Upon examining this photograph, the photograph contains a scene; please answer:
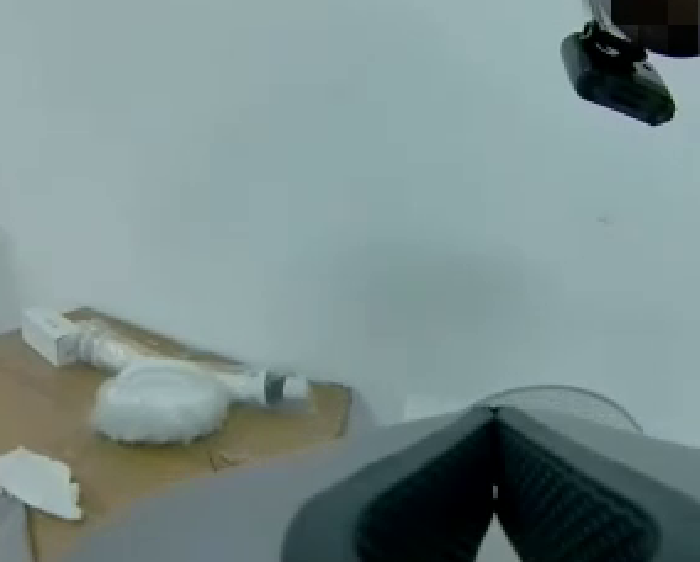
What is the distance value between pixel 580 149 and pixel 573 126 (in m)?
0.041

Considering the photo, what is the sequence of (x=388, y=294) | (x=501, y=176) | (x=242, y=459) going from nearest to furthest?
(x=242, y=459) < (x=501, y=176) < (x=388, y=294)

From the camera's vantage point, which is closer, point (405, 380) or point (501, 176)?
point (501, 176)

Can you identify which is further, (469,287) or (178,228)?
(178,228)

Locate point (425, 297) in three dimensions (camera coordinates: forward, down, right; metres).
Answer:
(0.609, 0.028, 0.120)

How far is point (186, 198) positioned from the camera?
675mm

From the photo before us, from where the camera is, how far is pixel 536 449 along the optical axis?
83 millimetres

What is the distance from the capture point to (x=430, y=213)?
0.584 metres

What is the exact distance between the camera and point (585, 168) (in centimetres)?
51.4

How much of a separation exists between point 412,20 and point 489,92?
0.602 ft

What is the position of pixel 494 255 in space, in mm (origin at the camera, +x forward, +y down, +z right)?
(573, -39, 230)

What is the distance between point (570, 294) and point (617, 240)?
0.424 feet

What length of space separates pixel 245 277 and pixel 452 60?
0.505 m

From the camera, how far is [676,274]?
1.651ft

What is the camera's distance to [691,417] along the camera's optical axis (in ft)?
1.773

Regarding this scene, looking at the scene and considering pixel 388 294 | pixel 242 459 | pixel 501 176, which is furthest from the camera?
pixel 388 294

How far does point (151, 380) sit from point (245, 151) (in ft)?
1.236

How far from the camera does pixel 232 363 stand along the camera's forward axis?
70.5 centimetres

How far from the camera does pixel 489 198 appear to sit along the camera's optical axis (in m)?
0.559

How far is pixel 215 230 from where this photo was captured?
2.198 ft

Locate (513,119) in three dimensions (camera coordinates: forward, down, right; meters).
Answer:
(0.529, -0.265, 0.255)

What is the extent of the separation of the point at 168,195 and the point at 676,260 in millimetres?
934
